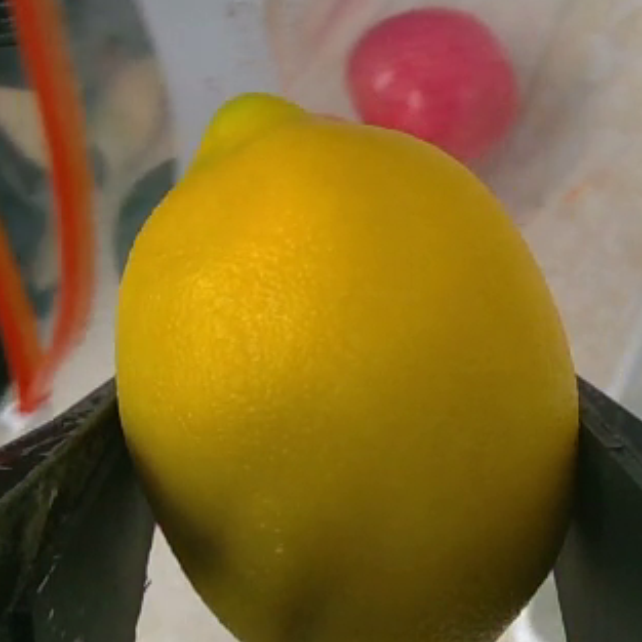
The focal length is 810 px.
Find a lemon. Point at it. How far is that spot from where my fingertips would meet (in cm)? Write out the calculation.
Where the fingertips would meet: at (361, 372), depth ≈ 14.9 cm
Lemon: at (347, 388), depth ≈ 9.1 cm
Forward = object depth - fingertip depth = 9.1 - 14.9 = -5.8 cm
Right of the fingertips ≈ 0.0 cm
Down from the fingertips ≈ -0.6 cm
Total distance = √(forward² + right² + down²) = √((-5.8)² + 0.0² + (-0.6)²) = 5.8 cm
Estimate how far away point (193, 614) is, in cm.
41.4
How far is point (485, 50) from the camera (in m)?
0.353
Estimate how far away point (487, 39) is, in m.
0.359
